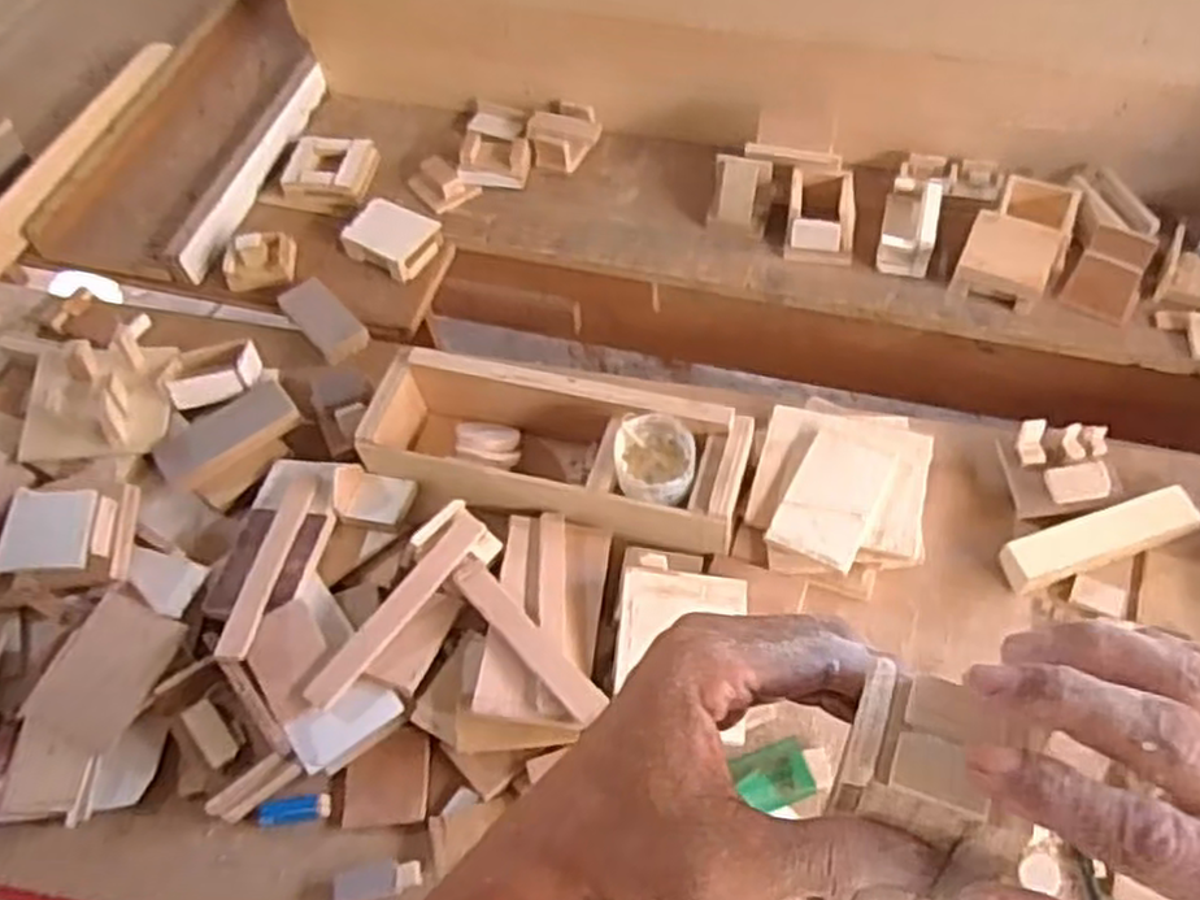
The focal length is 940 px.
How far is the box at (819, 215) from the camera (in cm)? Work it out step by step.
Edge pixels: (820, 168), (820, 261)
True span ~ 9.4 cm
Span in pixels = 261 - 168 = 93 px
Depth = focal length * true span / span in pixels = 940 * 9.4 / 93 = 95.0 cm
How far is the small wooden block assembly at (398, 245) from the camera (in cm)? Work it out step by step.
Edge pixels: (351, 218), (432, 258)
True span ~ 9.3 cm
Span in pixels = sqrt((432 - 351)**2 + (258 - 218)**2) = 90 px
Depth = focal length * true span / span in pixels = 940 * 9.3 / 90 = 97.1 cm
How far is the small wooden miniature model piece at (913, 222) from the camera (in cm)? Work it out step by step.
Edge pixels: (918, 180), (900, 277)
True span ~ 10.1 cm
Span in pixels = sqrt((918 - 900)**2 + (277 - 180)**2) = 99 px
Depth = focal length * true span / span in pixels = 940 * 10.1 / 99 = 95.9 cm
